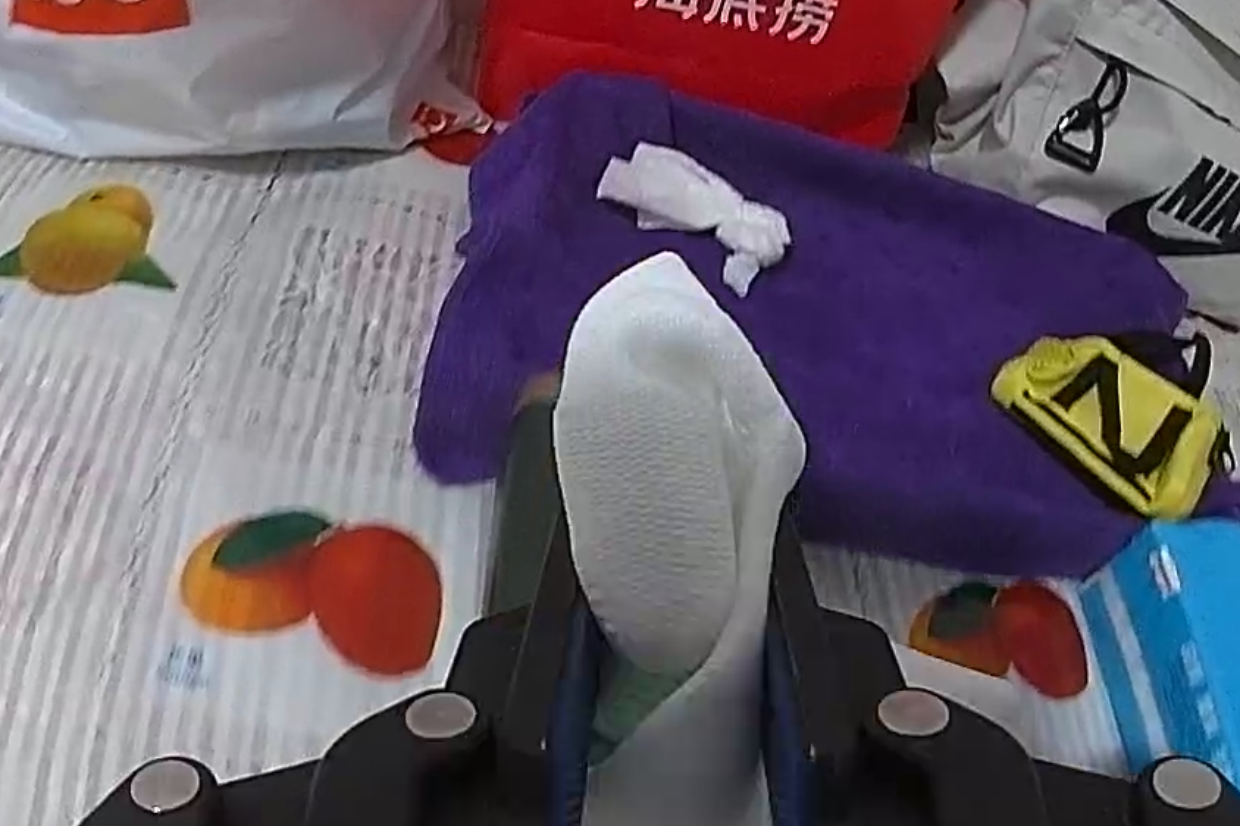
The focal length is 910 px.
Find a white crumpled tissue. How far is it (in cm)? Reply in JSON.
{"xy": [700, 205], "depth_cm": 40.6}
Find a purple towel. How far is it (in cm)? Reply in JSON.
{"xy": [801, 322], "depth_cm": 39.5}
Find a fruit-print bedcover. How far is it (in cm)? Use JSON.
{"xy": [22, 469], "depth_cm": 24.4}
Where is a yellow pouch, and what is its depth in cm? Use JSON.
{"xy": [1111, 424], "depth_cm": 36.9}
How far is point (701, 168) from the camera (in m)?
0.41
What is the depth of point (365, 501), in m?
0.28
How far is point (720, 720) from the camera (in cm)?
9.9
